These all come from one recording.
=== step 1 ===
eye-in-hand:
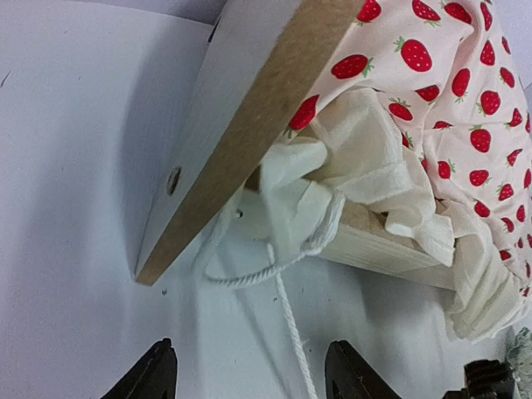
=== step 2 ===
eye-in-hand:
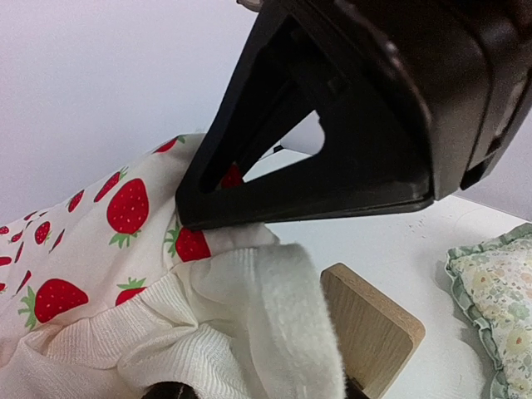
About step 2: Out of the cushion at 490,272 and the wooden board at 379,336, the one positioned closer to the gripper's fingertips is the wooden board.
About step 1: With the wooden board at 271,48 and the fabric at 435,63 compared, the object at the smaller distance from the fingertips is the wooden board.
